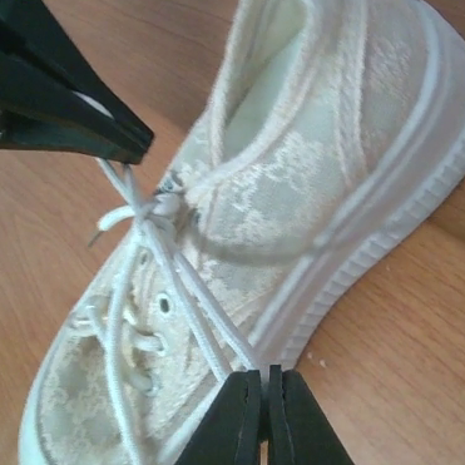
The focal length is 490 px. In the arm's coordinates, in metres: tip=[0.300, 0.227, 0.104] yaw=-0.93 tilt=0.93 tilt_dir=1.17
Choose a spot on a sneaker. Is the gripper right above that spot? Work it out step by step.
Sneaker: at (342, 122)
Where the gripper would land: (418, 390)
Error right in the image ≈ 0.007 m, after correcting for the viewing angle (in raw pixels, the point is left of the landing spot)
Error up in the image ≈ 0.070 m
Image right, in the arm's axes = (cos(yaw), sin(yaw)) = (cos(-0.93), sin(-0.93)) = (0.598, -0.802)
Image up, in the arm's axes = (-sin(yaw), cos(yaw)) = (0.802, 0.598)
Move = error right * image right + error up * image up = 0.007 * (0.598, -0.802) + 0.070 * (0.802, 0.598) = (0.060, 0.036) m
Goal = tip + move = (0.300, 0.227) + (0.060, 0.036) = (0.360, 0.263) m
Distance to move = sqrt(0.060^2 + 0.036^2) = 0.070 m
Lined up (within 0.02 m)? 0.070 >= 0.02, so no
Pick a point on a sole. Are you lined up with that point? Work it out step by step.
Sole: at (438, 147)
Where the gripper would land: (418, 390)
Error right in the image ≈ 0.024 m
Error up in the image ≈ 0.071 m
Image right, in the arm's axes = (cos(yaw), sin(yaw)) = (cos(-0.93), sin(-0.93)) = (0.598, -0.802)
Image up, in the arm's axes = (-sin(yaw), cos(yaw)) = (0.802, 0.598)
Move = error right * image right + error up * image up = 0.024 * (0.598, -0.802) + 0.071 * (0.802, 0.598) = (0.071, 0.023) m
Goal = tip + move = (0.300, 0.227) + (0.071, 0.023) = (0.371, 0.250) m
Distance to move = sqrt(0.071^2 + 0.023^2) = 0.075 m
Lined up (within 0.02 m)? 0.075 >= 0.02, so no
